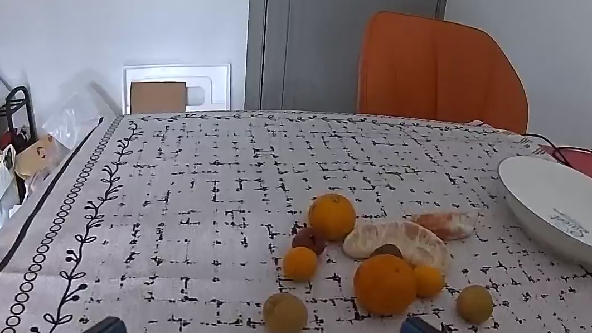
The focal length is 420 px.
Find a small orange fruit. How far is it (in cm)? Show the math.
Position in the image: (332, 213)
Opposite edges: (315, 199), (350, 231)
Size in the image = √((350 − 315)² + (231 − 199)²) = 47 px
True size ≈ 3.7 cm
Distance from the camera = focal length × true size ÷ size in the image = 420 × 3.7 ÷ 47 = 33.1 cm
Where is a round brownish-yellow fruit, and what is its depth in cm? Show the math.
Position in the image: (283, 309)
Opposite edges: (263, 315), (307, 315)
Size in the image = 307 − 263 = 44 px
True size ≈ 2.7 cm
Distance from the camera = focal length × true size ÷ size in the image = 420 × 2.7 ÷ 44 = 25.8 cm
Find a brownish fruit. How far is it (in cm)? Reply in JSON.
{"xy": [311, 239], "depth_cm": 30.4}
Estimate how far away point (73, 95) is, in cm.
147.7
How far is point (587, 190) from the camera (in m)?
0.40
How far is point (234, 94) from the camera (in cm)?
172.6
